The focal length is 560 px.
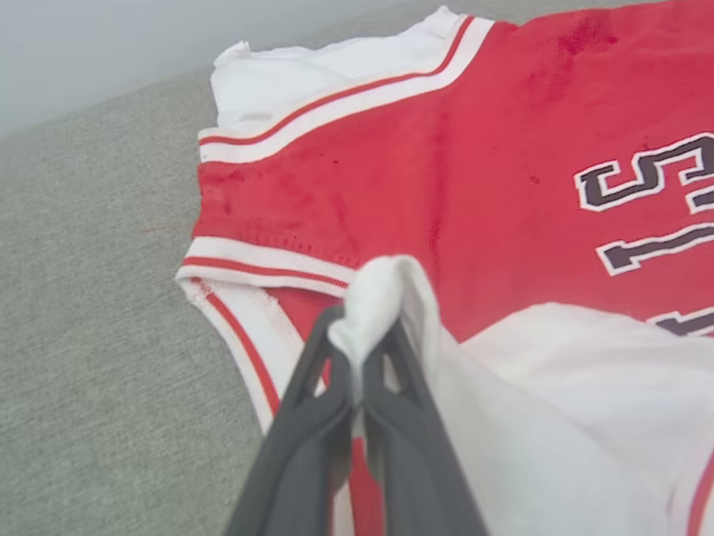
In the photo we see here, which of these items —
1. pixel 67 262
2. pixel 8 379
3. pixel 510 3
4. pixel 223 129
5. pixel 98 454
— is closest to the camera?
pixel 98 454

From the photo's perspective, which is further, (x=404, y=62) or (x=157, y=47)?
(x=157, y=47)

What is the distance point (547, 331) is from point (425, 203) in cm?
7.8

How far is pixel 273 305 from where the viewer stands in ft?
0.680

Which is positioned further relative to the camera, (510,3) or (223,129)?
(510,3)

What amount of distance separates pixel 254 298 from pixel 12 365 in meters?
0.094

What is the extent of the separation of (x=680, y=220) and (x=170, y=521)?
8.38 inches

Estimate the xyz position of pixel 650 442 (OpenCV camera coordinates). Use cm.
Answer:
(8.6, 5.1, 15.4)

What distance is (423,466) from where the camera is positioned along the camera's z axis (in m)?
0.068

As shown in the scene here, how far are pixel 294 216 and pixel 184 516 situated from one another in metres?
0.120

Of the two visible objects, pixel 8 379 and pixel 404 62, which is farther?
pixel 404 62

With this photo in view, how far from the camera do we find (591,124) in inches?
9.96

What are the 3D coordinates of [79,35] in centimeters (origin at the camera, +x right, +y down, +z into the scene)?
(-23.1, -19.4, 46.9)

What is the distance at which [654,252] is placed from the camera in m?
0.203

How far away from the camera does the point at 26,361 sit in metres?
0.210

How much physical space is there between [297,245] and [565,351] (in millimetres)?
108

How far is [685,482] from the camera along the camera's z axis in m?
0.148

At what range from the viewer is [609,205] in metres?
0.220

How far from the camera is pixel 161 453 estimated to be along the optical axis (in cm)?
18.0

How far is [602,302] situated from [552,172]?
0.070 metres

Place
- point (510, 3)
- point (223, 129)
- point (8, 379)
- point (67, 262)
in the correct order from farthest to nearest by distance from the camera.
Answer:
1. point (510, 3)
2. point (223, 129)
3. point (67, 262)
4. point (8, 379)

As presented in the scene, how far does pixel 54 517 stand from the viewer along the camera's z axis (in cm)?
17.1

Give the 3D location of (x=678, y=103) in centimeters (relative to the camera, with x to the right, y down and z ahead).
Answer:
(15.4, -7.9, 25.5)
